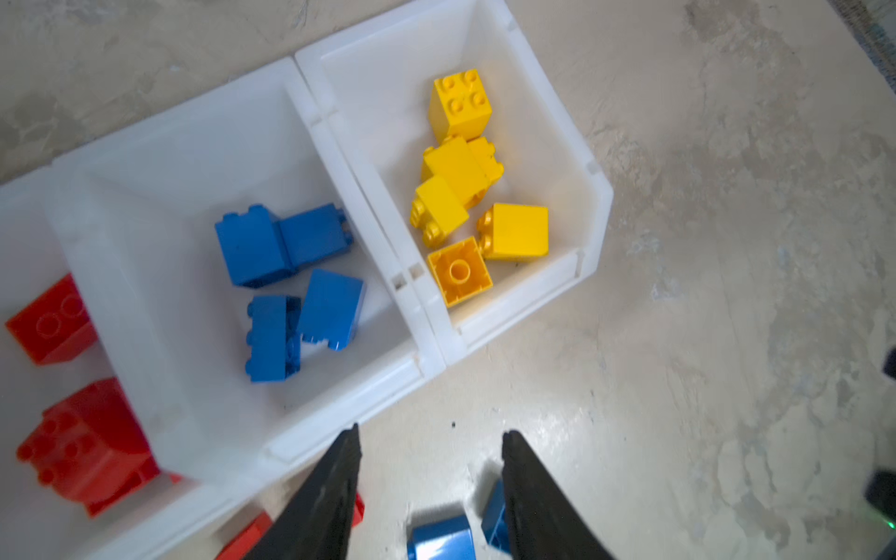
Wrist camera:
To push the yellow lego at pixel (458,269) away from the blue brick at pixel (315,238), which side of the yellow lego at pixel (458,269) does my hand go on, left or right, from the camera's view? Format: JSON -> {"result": "left"}
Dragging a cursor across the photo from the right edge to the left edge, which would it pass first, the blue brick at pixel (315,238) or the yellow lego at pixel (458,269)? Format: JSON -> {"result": "the yellow lego"}
